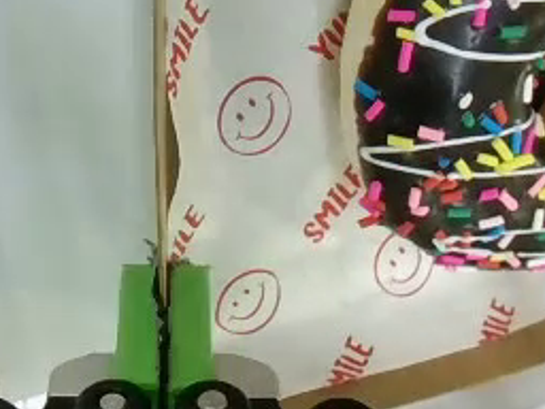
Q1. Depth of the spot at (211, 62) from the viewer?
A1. roughly 15.9 cm

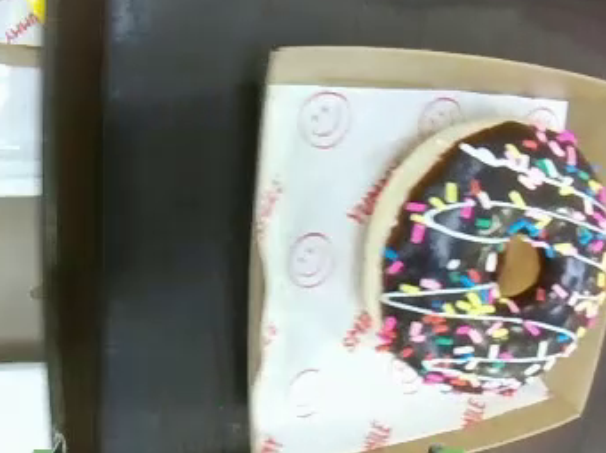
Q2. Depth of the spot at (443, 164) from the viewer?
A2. roughly 18.4 cm

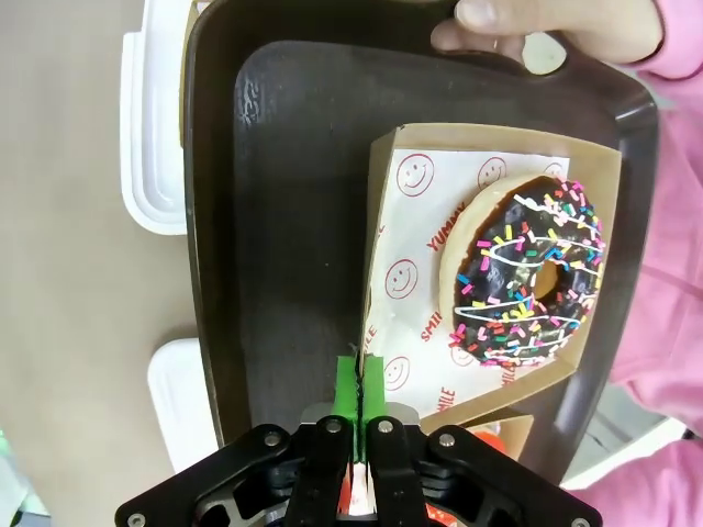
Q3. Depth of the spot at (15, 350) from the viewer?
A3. roughly 32.0 cm

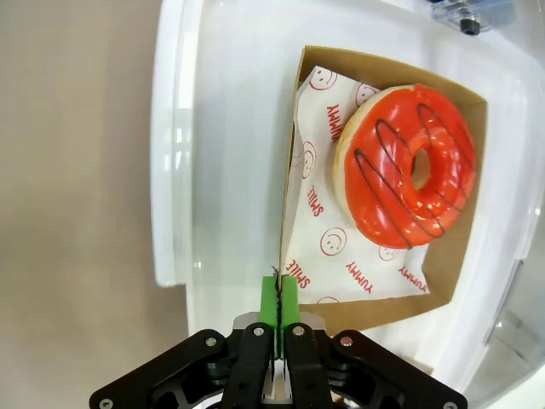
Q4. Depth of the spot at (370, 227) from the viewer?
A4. roughly 15.4 cm

